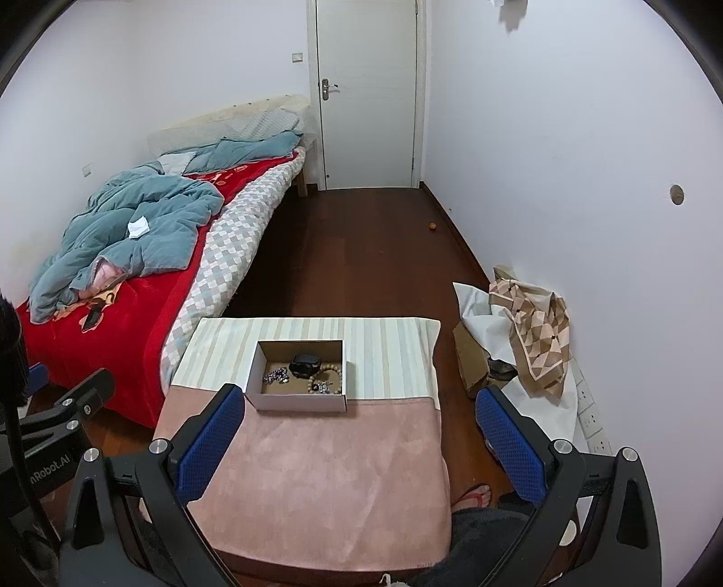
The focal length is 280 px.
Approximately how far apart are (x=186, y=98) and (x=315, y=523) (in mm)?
2897

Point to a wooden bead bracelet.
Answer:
(326, 378)

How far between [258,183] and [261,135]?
0.95 metres

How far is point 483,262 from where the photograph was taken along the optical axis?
4.606 ft

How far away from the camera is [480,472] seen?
2.522ft

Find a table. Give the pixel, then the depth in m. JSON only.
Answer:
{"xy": [326, 474], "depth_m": 0.415}

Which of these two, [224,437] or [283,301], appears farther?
[283,301]

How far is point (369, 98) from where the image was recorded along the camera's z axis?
183.4 cm

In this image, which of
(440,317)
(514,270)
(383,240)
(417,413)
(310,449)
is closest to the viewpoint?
(310,449)

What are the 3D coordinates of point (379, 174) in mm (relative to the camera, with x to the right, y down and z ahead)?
(188, -1225, 2367)

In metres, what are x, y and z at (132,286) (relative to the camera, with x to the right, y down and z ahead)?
(-0.766, -0.071, 0.708)

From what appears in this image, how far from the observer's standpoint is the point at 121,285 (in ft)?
2.33

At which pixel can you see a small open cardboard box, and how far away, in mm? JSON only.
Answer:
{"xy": [298, 402], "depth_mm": 473}

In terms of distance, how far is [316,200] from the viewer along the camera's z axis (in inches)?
90.15

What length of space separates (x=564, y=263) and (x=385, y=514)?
34.98 inches

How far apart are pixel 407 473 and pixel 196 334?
0.59 meters

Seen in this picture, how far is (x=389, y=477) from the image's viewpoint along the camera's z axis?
1.349 feet

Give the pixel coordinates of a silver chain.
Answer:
[276, 376]

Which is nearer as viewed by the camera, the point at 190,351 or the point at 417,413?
the point at 417,413

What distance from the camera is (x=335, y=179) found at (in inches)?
93.75

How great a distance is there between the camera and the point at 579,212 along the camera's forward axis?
0.62 metres
